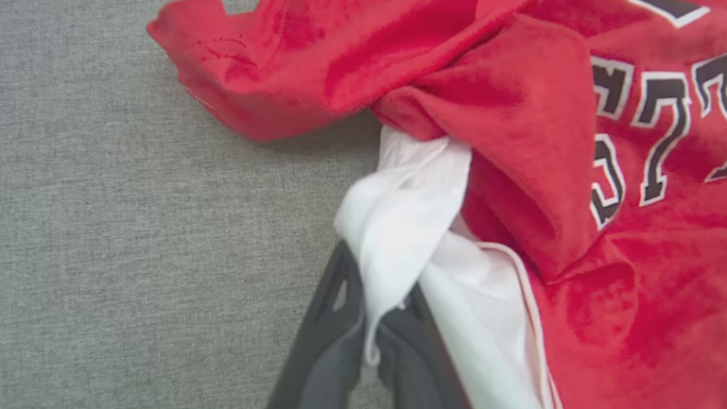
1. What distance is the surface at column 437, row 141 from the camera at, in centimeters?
That's 14.7 centimeters.
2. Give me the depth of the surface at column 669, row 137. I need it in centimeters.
Roughly 17.4 centimeters.
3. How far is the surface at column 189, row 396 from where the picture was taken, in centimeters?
That's 15.9 centimeters.
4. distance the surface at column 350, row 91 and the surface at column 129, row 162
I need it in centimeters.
Around 9.1 centimeters.
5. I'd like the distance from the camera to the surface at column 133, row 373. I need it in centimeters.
The surface at column 133, row 373 sits about 15.8 centimeters away.
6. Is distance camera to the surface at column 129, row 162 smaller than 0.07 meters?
nope
